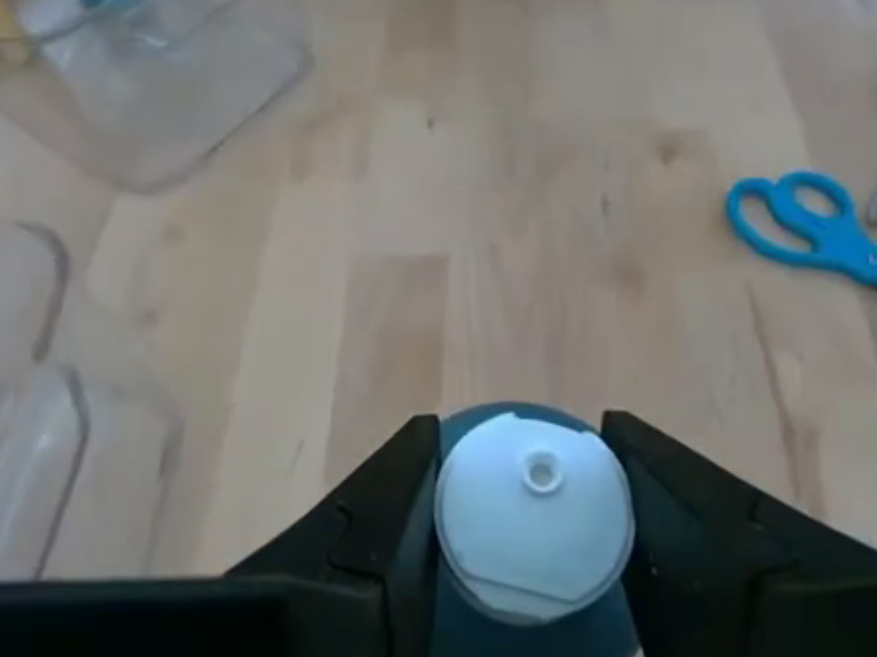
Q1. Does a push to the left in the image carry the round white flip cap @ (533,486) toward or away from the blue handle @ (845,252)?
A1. away from

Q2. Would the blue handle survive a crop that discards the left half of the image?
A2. yes

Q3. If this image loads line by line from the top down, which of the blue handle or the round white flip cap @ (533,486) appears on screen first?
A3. the blue handle

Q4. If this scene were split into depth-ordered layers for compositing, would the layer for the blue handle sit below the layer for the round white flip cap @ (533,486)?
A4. yes

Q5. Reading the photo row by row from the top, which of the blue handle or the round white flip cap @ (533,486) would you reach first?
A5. the blue handle

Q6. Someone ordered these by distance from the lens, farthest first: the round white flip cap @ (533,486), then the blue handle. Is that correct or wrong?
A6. wrong

